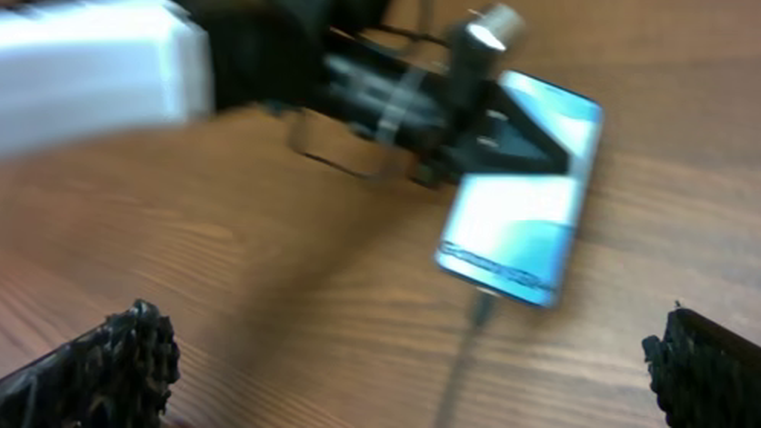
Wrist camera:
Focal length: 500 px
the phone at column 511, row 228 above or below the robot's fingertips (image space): Above.
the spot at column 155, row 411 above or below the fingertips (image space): Below.
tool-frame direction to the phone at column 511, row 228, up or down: Down.
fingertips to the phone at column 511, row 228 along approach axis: 7.9 inches.
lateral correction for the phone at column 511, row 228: Right.
